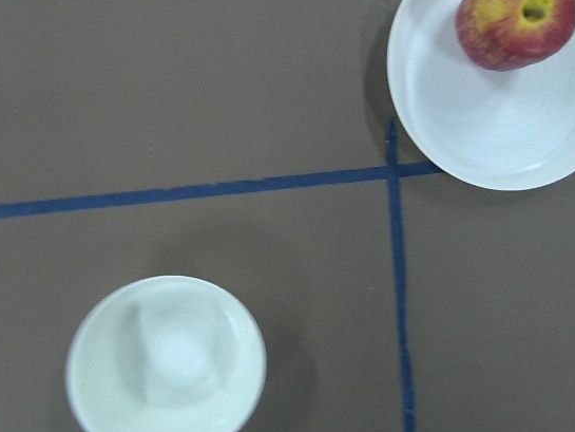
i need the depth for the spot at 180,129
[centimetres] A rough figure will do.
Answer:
32 cm.
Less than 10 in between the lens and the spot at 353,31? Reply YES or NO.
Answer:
NO.
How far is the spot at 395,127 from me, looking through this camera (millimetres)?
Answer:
341 mm.
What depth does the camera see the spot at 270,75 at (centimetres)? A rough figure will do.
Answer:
33 cm.
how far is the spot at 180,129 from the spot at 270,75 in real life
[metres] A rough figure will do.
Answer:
0.07 m.
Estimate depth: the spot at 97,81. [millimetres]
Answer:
315 mm.
